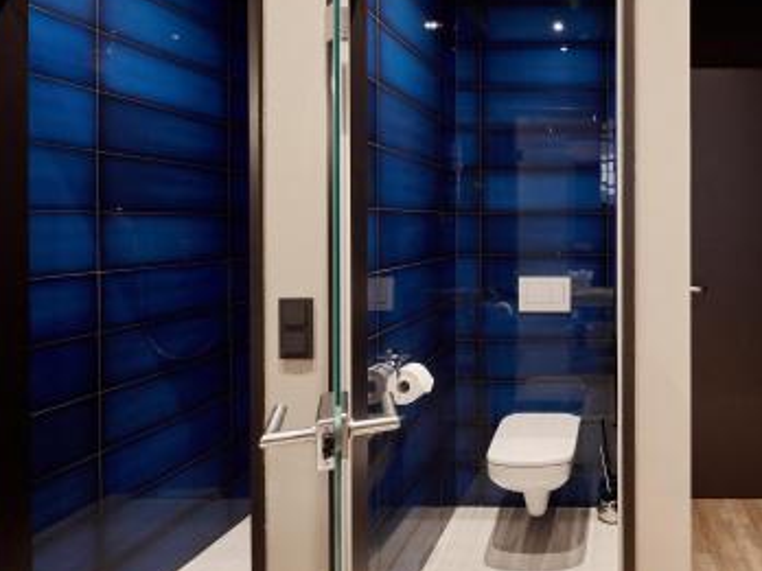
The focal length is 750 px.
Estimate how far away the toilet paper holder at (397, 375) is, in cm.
221.1
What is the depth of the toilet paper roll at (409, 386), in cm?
218.2
